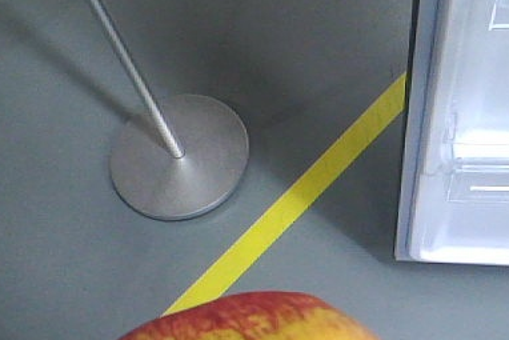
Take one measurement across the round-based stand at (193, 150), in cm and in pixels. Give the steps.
True size: about 27.5 cm
Edge pixels: (121, 195), (242, 121)
Size in pixels = sqrt((242 - 121)^2 + (195 - 121)^2) = 142 px
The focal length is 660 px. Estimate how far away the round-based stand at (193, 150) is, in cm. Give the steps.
Distance = focal length * true size / size in pixels = 660 * 27.5 / 142 = 127.8 cm
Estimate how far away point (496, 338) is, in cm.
107.2
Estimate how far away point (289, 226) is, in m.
1.22
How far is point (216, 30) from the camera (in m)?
1.45
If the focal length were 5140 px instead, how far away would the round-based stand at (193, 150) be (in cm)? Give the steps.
Distance = focal length * true size / size in pixels = 5140 * 27.5 / 142 = 995.4 cm
